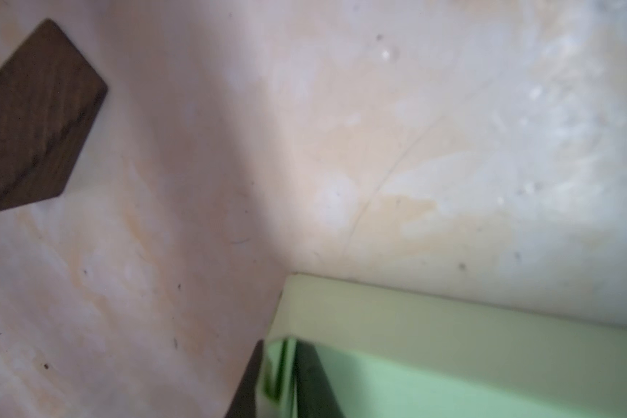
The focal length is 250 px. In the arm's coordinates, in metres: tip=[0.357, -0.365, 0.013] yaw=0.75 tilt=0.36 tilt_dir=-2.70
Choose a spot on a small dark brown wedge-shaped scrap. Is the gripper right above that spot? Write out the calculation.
Small dark brown wedge-shaped scrap: at (5, 150)
Going straight down, the gripper lands at: (288, 342)
Gap right in the image ≈ -0.099 m
Gap up in the image ≈ 0.071 m
Image right, in the arm's axes = (cos(yaw), sin(yaw)) = (cos(0.75), sin(0.75)) = (0.732, 0.682)
Image up, in the arm's axes = (-sin(yaw), cos(yaw)) = (-0.682, 0.732)
Move = gap right × image right + gap up × image up = -0.099 × (0.732, 0.682) + 0.071 × (-0.682, 0.732) = (-0.121, -0.016) m
New position = tip + move = (0.357, -0.365) + (-0.121, -0.016) = (0.236, -0.381) m
Length of the move = √((-0.121)² + (-0.016)²) = 0.122 m
Lined up (within 0.02 m)? 0.122 ≥ 0.02, so no
